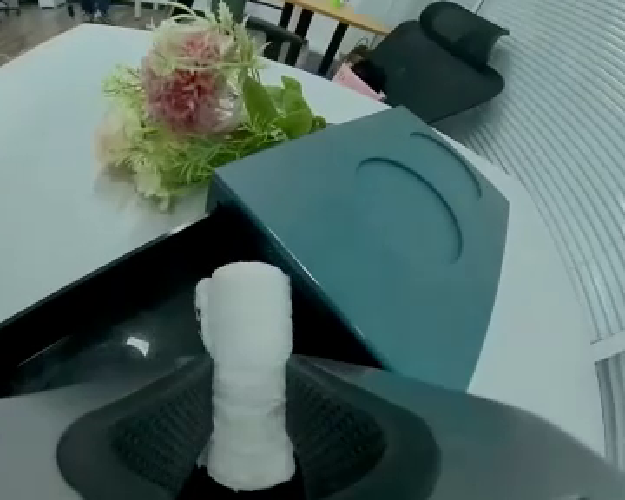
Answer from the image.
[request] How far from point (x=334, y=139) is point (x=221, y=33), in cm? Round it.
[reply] The direct distance between point (x=221, y=33) and point (x=334, y=139) works out to 10 centimetres.
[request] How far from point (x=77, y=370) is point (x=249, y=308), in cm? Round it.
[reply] The direct distance between point (x=249, y=308) and point (x=77, y=370) works out to 10 centimetres.
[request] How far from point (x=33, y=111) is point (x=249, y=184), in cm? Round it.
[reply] The direct distance between point (x=249, y=184) and point (x=33, y=111) works out to 26 centimetres.
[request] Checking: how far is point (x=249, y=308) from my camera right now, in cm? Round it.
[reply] Point (x=249, y=308) lies at roughly 10 centimetres from the camera.
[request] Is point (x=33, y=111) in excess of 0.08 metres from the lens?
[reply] yes
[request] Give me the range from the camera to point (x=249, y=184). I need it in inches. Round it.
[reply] Point (x=249, y=184) is at a depth of 5 inches.
